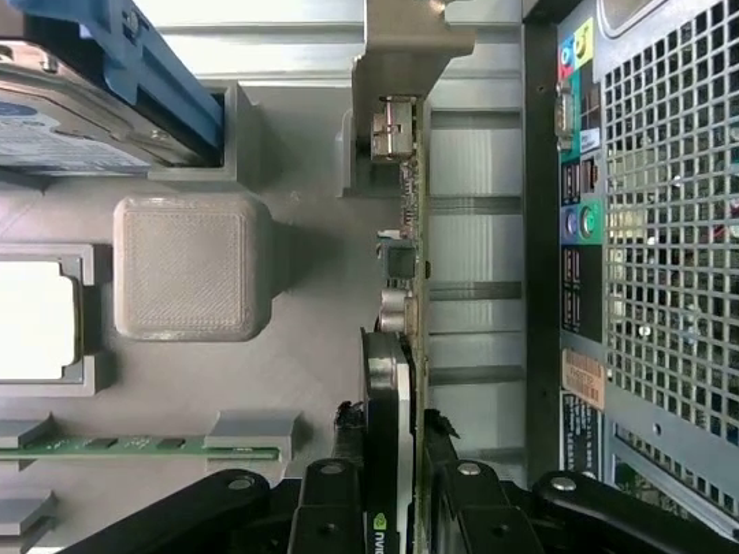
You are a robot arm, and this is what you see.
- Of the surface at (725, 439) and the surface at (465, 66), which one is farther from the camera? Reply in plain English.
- The surface at (465, 66) is further.
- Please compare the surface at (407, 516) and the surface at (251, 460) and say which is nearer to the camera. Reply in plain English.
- Pretty sure it's the surface at (407, 516).
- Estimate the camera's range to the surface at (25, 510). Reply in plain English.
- Maybe 22.9 centimeters.
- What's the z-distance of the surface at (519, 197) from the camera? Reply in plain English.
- Estimated at 25.1 centimeters.
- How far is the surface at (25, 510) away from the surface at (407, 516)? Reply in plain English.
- My estimate is 18.5 centimeters.
